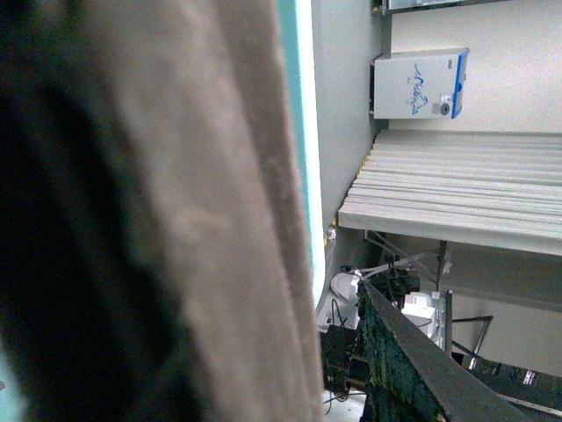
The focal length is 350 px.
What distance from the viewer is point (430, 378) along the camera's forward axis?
0.211ft

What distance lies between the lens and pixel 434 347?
0.072 m

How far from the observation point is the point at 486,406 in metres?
0.058

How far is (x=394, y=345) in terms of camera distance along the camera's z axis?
7.5 cm

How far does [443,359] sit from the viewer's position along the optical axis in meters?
0.069

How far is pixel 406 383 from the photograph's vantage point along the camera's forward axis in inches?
2.78

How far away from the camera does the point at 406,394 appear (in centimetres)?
7.1

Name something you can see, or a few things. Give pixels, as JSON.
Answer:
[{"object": "blurred brown band", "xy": [220, 176]}]
